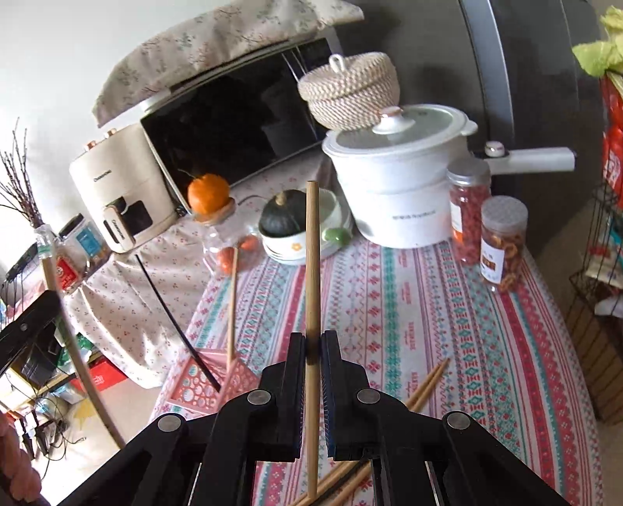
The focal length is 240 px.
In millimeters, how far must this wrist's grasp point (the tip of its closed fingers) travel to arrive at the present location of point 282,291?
355

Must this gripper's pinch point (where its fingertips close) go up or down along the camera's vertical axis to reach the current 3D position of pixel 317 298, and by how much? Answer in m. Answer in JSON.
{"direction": "up", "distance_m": 0.020}

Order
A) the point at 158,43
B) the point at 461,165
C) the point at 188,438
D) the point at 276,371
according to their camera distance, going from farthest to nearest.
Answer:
the point at 158,43, the point at 461,165, the point at 276,371, the point at 188,438

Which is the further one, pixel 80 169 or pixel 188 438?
pixel 80 169

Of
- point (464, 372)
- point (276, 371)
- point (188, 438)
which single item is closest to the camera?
point (188, 438)

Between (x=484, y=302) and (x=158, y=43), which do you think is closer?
(x=484, y=302)

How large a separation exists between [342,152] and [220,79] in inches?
13.46

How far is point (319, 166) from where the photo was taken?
710 millimetres

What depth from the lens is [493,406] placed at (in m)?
0.225

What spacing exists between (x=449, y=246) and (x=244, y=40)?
566 mm

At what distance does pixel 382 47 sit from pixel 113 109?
2.221 ft

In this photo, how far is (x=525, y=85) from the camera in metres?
0.377

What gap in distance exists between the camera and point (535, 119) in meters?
0.434

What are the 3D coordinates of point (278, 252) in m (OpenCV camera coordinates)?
(-0.060, -0.016, 0.494)

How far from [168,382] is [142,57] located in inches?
24.38

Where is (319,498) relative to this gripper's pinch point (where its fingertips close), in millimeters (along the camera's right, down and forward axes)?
(5, 205, 85)

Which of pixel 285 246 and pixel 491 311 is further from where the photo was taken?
pixel 285 246

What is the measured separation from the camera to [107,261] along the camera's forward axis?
63.6 centimetres

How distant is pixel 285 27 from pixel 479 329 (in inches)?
25.61

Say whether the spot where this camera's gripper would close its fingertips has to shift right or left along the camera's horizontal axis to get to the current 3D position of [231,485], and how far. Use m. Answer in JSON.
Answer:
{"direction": "left", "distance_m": 0.019}

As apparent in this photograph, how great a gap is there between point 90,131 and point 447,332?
1.056 metres

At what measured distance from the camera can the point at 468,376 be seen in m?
0.265

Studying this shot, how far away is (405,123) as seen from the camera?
38.2 cm

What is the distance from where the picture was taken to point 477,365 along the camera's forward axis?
27.0 centimetres

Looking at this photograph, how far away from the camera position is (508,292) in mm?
322

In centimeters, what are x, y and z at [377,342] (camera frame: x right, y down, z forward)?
(8.3, 10.4, 34.8)

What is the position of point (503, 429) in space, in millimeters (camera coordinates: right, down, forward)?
(193, 170, 201)
